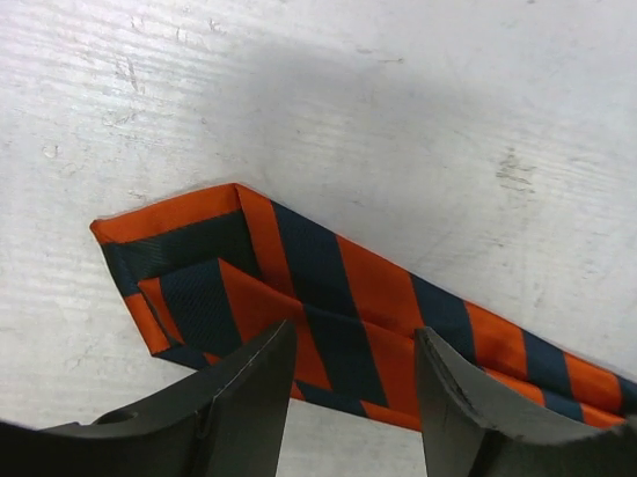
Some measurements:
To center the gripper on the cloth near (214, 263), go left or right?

left

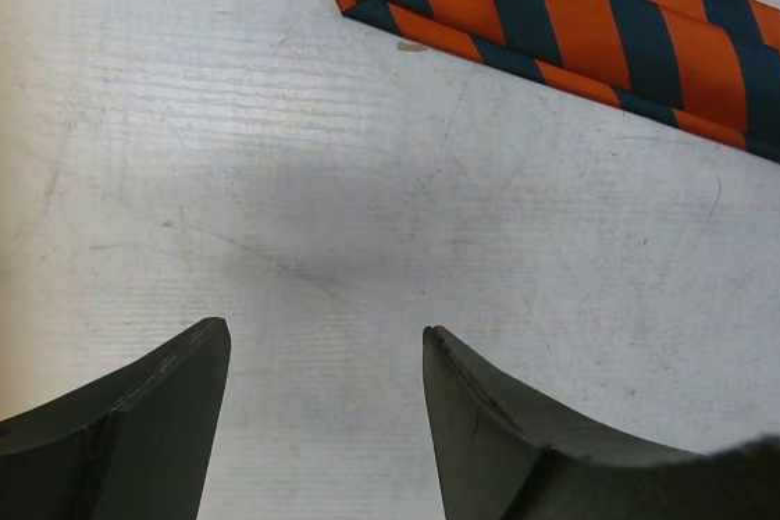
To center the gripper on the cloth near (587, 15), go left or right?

right

